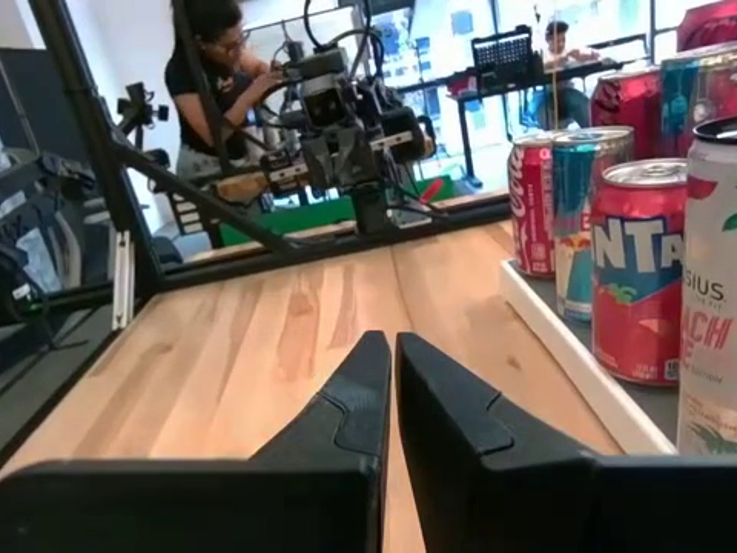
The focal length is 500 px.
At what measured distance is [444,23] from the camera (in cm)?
397.5

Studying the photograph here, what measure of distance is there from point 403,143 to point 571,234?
273mm

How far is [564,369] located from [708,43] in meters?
0.274

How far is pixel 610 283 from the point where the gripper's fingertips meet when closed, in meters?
0.219

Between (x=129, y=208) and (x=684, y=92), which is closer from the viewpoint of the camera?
(x=684, y=92)

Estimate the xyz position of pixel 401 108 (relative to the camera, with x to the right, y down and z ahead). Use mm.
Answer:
(36, -188, 560)

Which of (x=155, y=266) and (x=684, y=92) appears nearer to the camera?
(x=684, y=92)

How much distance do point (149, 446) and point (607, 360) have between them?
1.091 feet

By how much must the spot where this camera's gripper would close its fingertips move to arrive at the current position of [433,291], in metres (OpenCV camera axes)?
(0.060, -0.003, 0.418)

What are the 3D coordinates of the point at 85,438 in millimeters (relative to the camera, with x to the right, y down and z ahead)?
(-237, 135, 410)

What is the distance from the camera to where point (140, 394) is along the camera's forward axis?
45.7 cm

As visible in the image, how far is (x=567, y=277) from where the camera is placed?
1.207ft

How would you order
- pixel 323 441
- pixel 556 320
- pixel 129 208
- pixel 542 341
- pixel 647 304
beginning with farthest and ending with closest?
pixel 129 208 → pixel 542 341 → pixel 556 320 → pixel 647 304 → pixel 323 441

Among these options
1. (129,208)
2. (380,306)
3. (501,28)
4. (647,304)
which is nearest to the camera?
(647,304)

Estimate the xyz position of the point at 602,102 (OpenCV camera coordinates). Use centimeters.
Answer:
(19.1, -14.2, 41.2)

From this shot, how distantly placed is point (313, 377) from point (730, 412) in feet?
0.960

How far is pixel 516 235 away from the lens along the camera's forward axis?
0.459m

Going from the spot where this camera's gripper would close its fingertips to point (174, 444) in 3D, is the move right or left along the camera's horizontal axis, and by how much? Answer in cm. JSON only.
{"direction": "left", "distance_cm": 15.5}

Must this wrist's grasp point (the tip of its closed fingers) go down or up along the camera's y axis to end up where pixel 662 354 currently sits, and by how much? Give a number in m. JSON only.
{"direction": "down", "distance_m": 0.025}

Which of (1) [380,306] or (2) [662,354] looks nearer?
(2) [662,354]

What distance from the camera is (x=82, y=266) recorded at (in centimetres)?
279.0

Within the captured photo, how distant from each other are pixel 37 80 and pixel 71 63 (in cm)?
305.9

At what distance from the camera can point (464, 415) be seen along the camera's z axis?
69 mm

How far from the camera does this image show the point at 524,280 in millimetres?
460

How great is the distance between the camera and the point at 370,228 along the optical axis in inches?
27.92

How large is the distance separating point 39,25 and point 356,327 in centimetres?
57.3

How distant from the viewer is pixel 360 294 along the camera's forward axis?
1.827 feet
